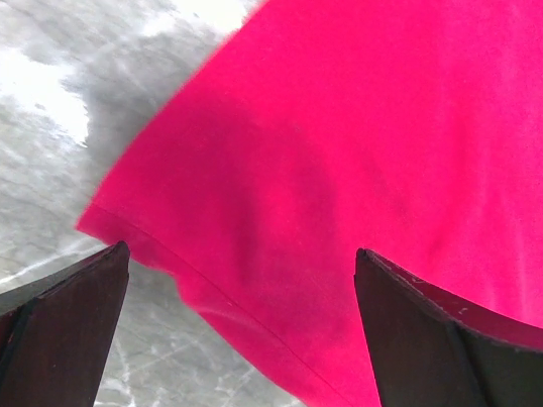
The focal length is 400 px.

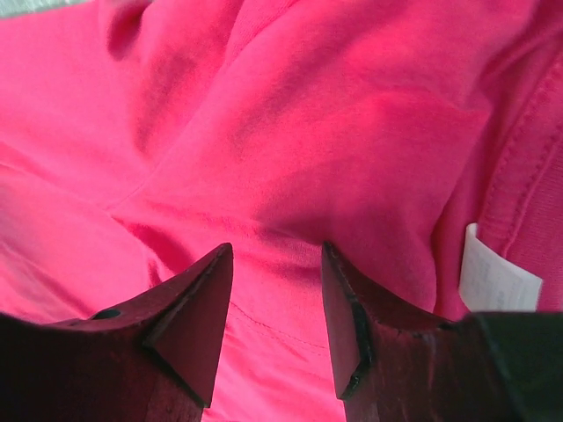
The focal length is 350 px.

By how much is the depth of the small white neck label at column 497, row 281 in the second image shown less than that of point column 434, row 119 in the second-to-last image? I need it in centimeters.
5.8
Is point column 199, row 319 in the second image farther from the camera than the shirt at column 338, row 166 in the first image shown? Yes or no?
No
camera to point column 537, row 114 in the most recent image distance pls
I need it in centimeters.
9.3
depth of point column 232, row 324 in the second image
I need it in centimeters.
19.5
